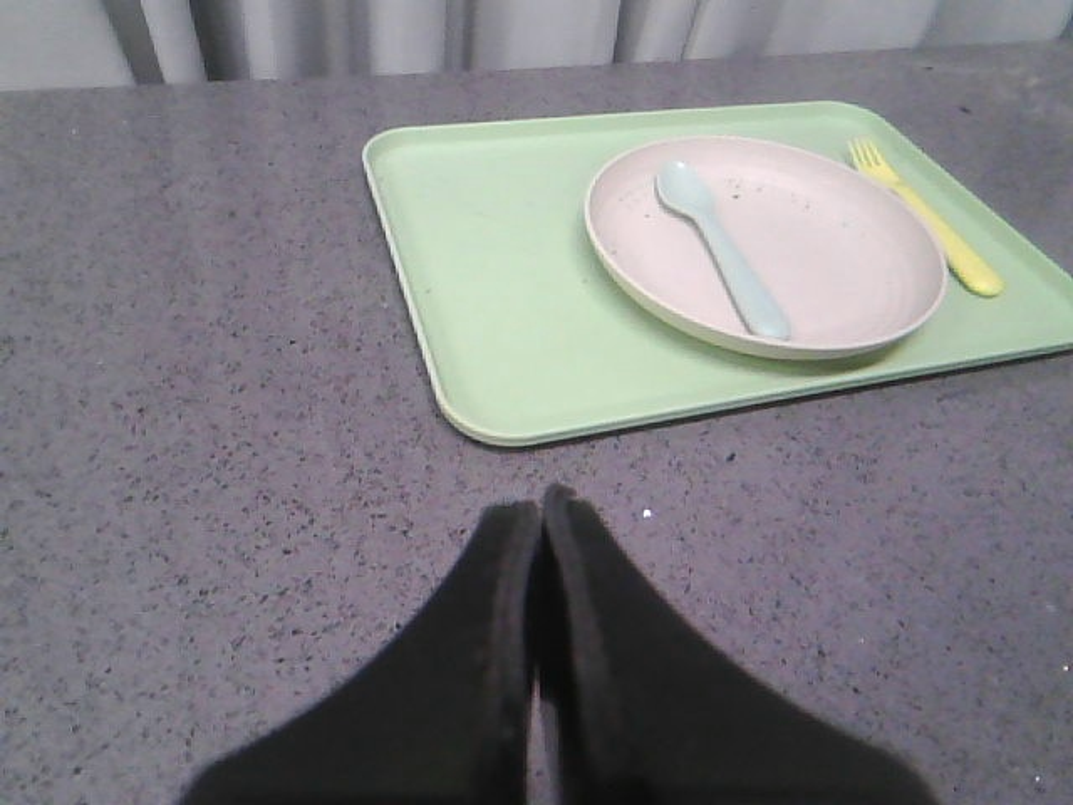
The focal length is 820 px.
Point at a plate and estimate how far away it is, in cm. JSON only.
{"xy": [844, 255], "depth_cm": 48.3}
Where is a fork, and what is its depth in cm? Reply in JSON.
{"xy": [966, 264], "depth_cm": 48.4}
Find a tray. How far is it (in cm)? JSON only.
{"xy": [539, 351], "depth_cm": 40.8}
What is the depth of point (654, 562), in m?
0.33
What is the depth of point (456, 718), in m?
0.07
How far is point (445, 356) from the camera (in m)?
0.40
